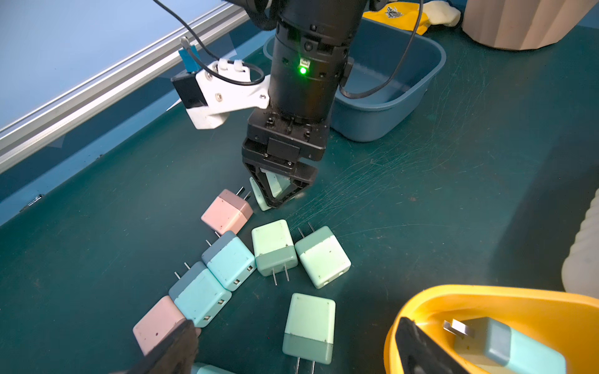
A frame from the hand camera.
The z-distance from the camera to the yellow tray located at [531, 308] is 0.14 m.
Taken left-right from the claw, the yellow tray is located 0.16 m to the right.
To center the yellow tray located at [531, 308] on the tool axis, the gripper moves 0.16 m to the right and 0.04 m down.
